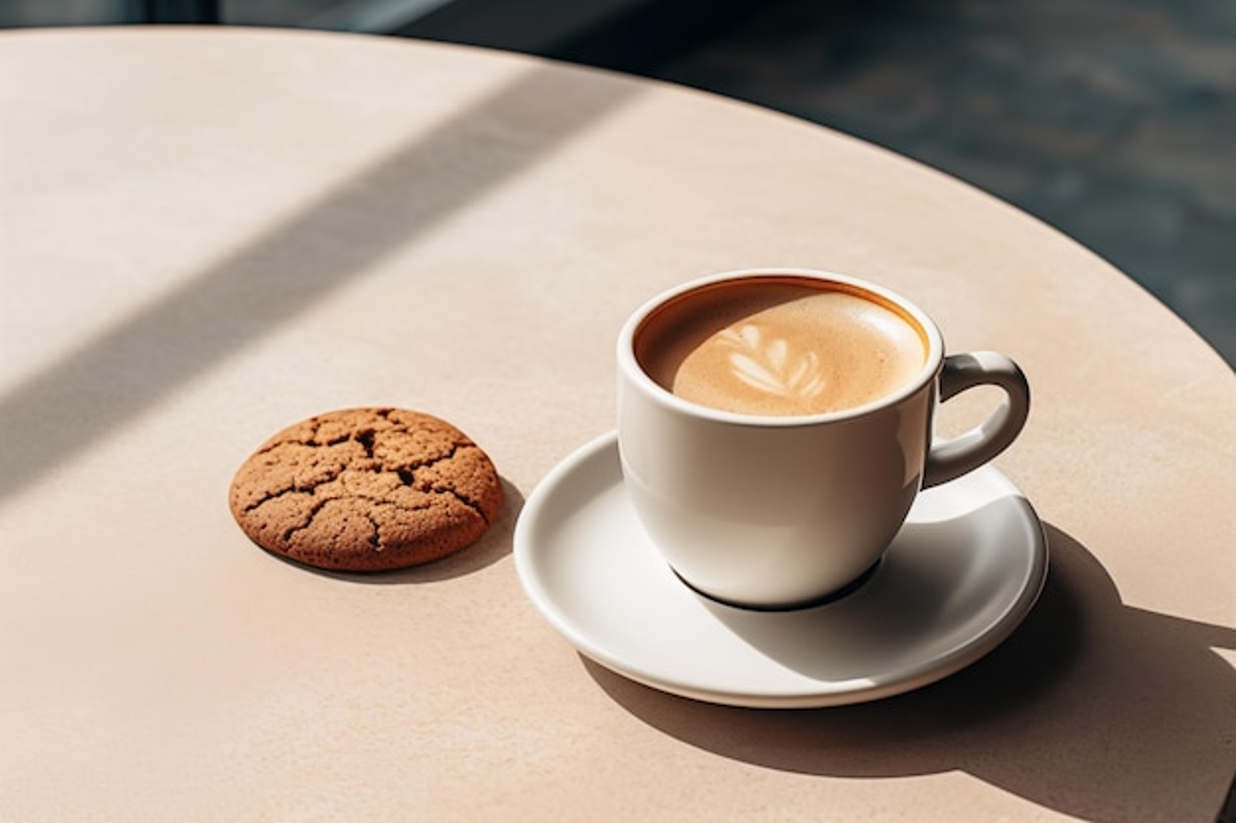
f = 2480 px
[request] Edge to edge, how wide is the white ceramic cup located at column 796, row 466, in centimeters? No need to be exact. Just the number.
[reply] 9
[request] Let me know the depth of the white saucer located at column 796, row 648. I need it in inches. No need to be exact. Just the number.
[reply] 27
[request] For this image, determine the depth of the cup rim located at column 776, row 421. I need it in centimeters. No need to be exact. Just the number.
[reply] 65
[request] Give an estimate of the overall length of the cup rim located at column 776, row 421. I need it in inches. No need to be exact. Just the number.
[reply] 3
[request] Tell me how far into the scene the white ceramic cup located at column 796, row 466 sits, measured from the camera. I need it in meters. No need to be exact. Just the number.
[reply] 0.66
